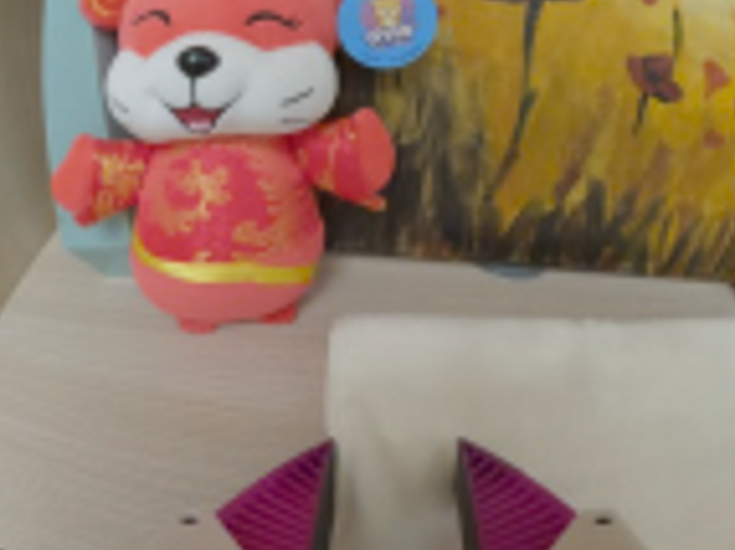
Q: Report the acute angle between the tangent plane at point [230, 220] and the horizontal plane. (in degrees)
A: around 66°
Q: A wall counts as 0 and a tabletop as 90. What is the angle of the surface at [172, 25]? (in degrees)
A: around 34°
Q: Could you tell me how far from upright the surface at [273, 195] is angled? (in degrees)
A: around 23°
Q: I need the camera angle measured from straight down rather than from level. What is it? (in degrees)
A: around 47°
